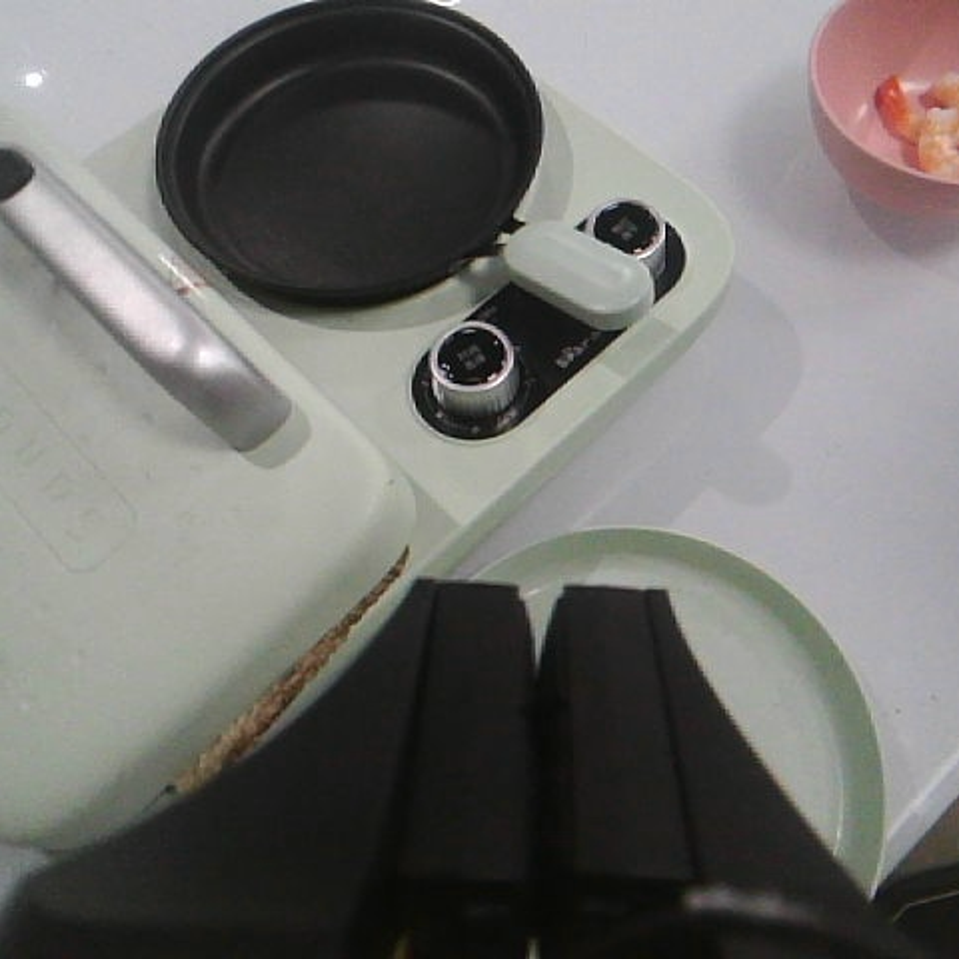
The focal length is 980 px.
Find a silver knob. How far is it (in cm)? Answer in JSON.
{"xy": [472, 358], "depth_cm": 36.5}
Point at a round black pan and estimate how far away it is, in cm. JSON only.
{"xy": [348, 150], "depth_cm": 44.8}
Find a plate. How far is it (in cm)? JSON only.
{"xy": [784, 680], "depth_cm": 38.1}
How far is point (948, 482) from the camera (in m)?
0.424
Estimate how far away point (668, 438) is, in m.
0.437
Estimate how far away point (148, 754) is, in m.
0.296
